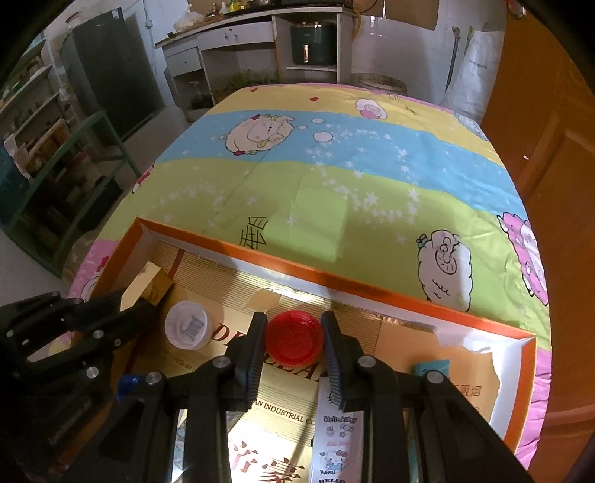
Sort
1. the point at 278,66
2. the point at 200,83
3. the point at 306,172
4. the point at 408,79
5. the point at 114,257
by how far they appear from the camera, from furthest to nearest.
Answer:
the point at 200,83 → the point at 408,79 → the point at 278,66 → the point at 306,172 → the point at 114,257

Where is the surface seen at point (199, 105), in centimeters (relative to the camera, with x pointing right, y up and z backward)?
(-72.2, 115.7, -131.2)

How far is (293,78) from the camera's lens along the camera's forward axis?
3.311 feet

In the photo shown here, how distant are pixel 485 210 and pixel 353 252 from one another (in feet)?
0.52

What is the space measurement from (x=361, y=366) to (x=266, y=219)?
13.0 cm

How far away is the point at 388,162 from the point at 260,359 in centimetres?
20.8

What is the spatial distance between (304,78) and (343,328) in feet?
4.59

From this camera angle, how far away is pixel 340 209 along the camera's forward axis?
17.4 cm

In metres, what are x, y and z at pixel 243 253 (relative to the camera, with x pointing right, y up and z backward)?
(-0.030, 0.003, -0.127)

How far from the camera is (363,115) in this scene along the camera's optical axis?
0.26m

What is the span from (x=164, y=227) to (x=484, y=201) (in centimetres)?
29.3

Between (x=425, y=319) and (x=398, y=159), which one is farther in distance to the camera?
(x=398, y=159)

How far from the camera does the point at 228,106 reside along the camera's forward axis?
0.32 metres

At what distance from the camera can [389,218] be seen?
16.6 centimetres

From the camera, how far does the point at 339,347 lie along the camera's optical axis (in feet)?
0.29

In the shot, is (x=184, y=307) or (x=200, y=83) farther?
(x=200, y=83)

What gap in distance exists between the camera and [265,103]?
30.4 centimetres

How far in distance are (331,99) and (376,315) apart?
0.33 meters

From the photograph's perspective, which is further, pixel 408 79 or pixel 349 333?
pixel 408 79

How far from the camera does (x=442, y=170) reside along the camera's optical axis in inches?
7.65

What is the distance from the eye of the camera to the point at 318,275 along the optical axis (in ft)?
0.38

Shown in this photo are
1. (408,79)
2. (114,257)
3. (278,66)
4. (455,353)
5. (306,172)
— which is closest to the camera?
(455,353)

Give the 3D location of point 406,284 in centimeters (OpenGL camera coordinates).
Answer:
(7.4, -1.7, -14.0)
